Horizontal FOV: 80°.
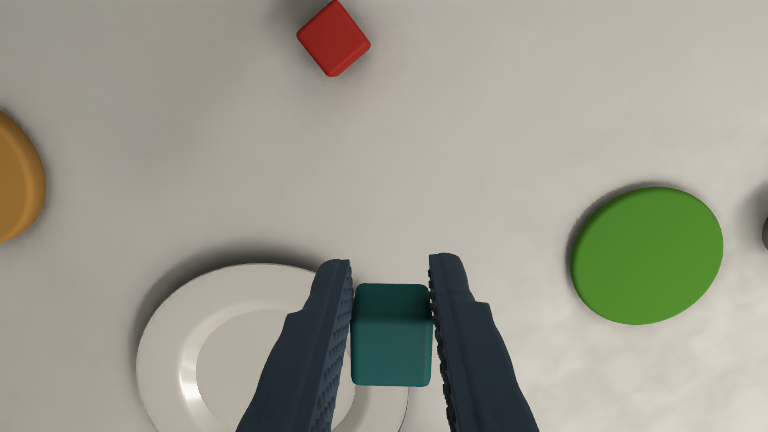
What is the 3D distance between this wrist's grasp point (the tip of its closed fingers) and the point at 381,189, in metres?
0.14

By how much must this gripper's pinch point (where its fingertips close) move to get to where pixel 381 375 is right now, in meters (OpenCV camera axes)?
(-0.003, 0.032, -0.009)

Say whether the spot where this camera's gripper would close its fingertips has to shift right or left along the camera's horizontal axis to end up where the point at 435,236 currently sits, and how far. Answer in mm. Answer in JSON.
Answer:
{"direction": "right", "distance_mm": 33}

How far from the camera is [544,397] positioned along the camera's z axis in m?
0.35

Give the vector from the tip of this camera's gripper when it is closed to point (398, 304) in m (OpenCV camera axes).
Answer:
(0.003, 0.008, -0.007)

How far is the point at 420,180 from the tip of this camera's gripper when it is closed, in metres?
0.14

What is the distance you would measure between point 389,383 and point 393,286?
0.113 ft

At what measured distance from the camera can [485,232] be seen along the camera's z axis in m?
0.31

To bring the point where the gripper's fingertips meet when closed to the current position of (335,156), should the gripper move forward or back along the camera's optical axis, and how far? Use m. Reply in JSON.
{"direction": "forward", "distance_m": 0.132}

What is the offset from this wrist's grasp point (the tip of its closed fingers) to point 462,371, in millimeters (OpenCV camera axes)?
(15, 11, -67)

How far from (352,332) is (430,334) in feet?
0.09

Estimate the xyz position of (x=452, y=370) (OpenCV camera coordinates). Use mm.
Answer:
(15, 34, 100)

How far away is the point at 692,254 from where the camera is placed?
0.30 metres

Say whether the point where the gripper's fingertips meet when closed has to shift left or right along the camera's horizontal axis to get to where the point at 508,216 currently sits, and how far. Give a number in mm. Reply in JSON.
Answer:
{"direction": "right", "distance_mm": 81}

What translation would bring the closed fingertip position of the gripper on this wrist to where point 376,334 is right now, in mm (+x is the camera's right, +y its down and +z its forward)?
(-5, 17, -14)

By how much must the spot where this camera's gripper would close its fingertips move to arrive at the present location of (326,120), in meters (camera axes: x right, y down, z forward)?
(-0.039, -0.083, 0.125)

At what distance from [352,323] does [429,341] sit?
2.6 cm

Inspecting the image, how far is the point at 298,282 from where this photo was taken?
1.021 feet

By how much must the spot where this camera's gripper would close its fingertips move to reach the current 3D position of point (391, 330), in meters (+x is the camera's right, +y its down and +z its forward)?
(0.000, 0.016, -0.015)

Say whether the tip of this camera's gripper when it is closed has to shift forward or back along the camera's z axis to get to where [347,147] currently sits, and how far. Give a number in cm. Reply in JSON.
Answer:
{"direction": "forward", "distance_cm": 13.0}
